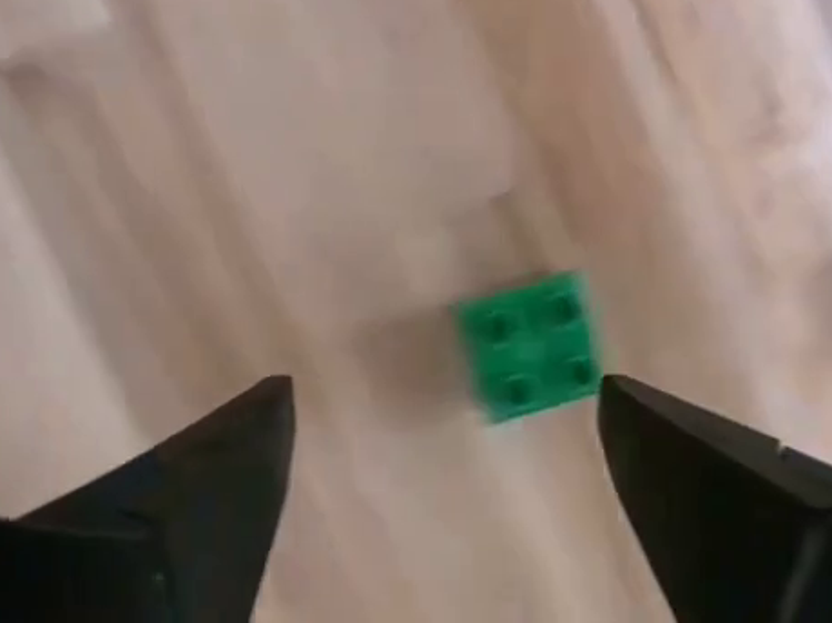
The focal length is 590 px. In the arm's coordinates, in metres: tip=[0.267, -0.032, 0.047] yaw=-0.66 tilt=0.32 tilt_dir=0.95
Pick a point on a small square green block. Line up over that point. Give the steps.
Small square green block: at (524, 326)
Going straight down, the gripper lands at: (438, 353)
Offset right in the picture ≈ 0.022 m
Offset up in the picture ≈ 0.009 m
Picture right, in the arm's axes = (cos(yaw), sin(yaw)) = (cos(-0.66), sin(-0.66)) = (0.790, -0.613)
Picture up, in the arm's axes = (-sin(yaw), cos(yaw)) = (0.613, 0.790)
Move = offset right · picture right + offset up · picture up = 0.022 · (0.790, -0.613) + 0.009 · (0.613, 0.790) = (0.023, -0.006) m
Goal = tip + move = (0.267, -0.032) + (0.023, -0.006) = (0.290, -0.038) m
Length of the move = √(0.023² + (-0.006)²) = 0.024 m
Lined up to begin with (within 0.02 m)? 0.024 ≥ 0.02, so no
